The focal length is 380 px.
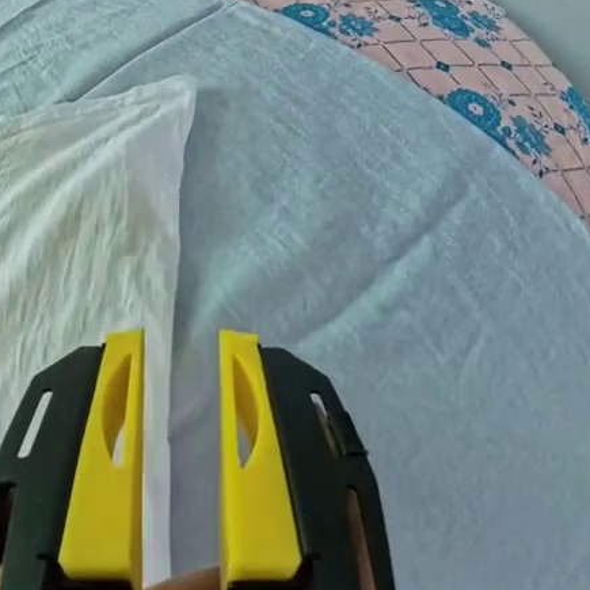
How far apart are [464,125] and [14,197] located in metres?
0.398

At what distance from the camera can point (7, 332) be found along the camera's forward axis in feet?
0.711

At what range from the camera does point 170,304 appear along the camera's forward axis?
0.235 m

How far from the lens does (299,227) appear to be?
0.267 meters

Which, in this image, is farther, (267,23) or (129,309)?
(267,23)

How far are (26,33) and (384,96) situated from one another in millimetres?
493

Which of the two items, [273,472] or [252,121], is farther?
[252,121]

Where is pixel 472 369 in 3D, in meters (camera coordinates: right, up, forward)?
(0.119, -0.044, 0.240)

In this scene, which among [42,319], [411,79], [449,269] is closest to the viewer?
[42,319]

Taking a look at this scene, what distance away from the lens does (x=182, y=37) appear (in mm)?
354

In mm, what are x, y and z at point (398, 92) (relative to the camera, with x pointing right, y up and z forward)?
(102, 182, 327)

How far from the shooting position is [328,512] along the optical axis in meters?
0.067

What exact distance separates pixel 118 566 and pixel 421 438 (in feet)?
0.689

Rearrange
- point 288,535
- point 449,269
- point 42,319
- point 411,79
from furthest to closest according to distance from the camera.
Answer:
point 411,79
point 449,269
point 42,319
point 288,535

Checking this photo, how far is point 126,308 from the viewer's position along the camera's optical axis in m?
0.227

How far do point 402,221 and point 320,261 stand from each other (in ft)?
0.228

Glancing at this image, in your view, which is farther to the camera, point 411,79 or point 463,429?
point 411,79

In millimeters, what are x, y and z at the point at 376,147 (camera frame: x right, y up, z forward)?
(69, 118, 300)

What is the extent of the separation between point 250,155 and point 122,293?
14.7cm

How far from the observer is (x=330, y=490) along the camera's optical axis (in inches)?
2.82

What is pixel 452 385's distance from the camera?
236mm

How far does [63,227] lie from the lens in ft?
0.806

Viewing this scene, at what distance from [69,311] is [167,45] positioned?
30.9 centimetres
